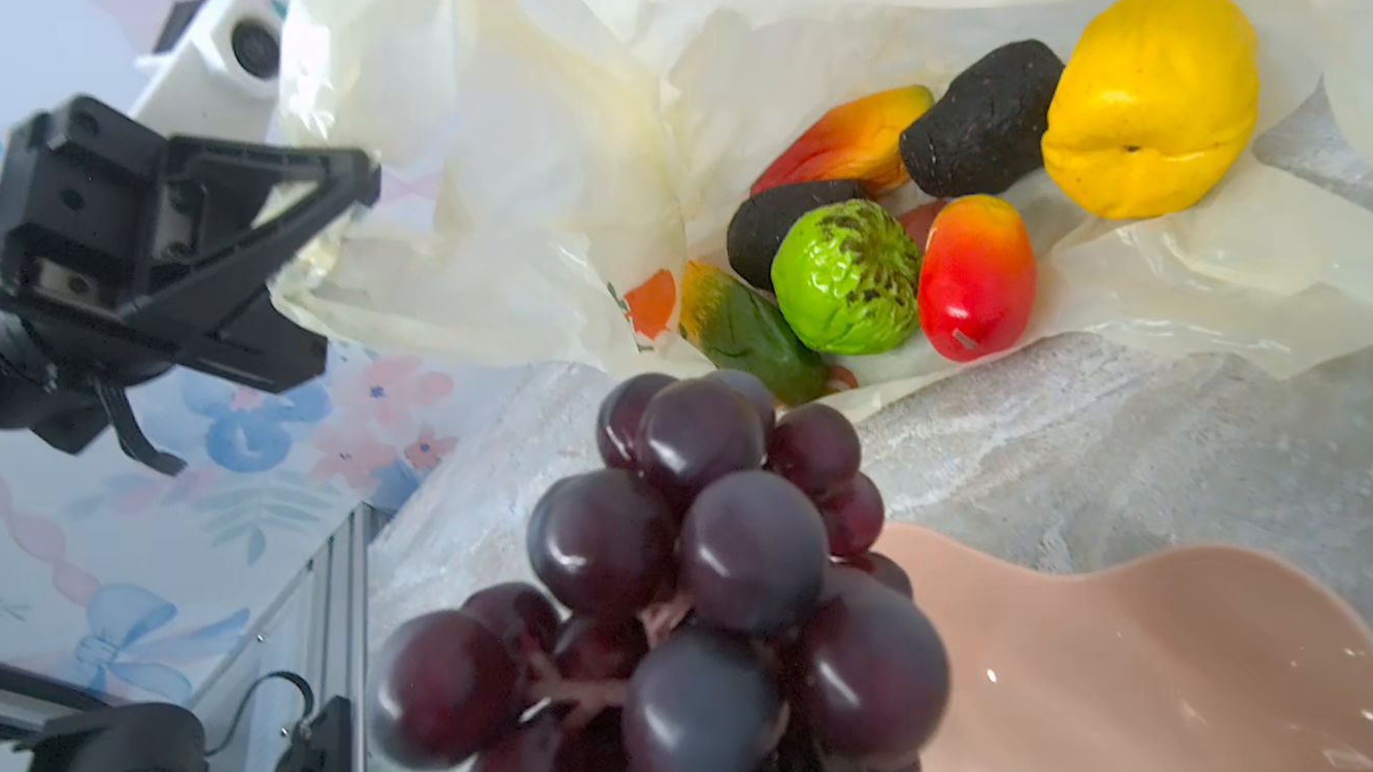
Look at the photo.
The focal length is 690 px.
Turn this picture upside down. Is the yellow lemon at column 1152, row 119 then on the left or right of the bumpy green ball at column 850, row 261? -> left
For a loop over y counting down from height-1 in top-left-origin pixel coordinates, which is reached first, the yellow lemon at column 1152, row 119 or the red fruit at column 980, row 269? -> the red fruit
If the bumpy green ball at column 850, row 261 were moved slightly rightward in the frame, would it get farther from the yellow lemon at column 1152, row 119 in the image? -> no
